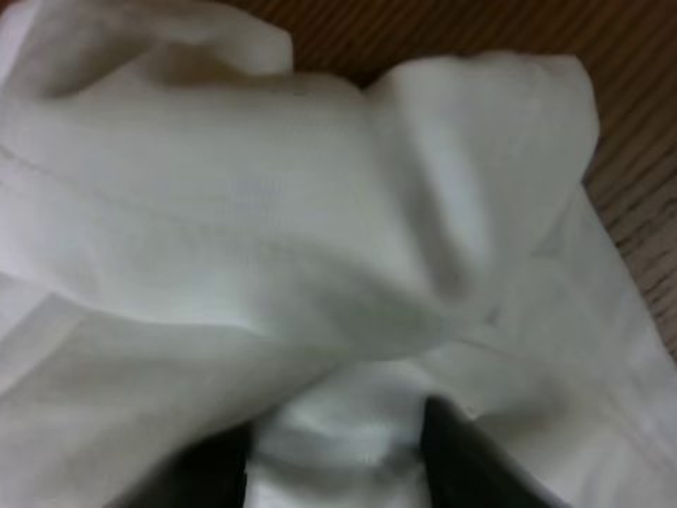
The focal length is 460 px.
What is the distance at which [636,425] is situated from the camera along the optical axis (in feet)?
0.315

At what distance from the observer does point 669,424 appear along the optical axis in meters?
0.096

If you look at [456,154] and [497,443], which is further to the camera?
[497,443]

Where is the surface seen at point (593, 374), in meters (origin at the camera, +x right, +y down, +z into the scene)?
(0.053, 0.025, 0.094)

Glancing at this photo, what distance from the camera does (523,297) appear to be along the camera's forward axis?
0.300 ft

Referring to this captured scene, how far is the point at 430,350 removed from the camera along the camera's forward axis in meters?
0.094

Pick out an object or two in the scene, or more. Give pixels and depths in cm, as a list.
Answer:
- fabric (279, 198): 7.2 cm

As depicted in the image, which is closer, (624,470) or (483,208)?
(483,208)

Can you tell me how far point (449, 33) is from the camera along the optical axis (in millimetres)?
91

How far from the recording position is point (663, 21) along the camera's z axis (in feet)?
0.285

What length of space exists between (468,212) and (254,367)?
46 mm

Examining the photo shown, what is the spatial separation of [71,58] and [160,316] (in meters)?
0.046

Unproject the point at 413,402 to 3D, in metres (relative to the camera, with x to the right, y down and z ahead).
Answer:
(0.016, 0.031, 0.096)

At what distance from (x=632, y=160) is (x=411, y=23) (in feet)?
0.172

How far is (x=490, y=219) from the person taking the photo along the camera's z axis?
0.077 meters

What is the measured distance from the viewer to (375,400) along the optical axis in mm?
95

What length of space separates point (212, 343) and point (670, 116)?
0.099 meters
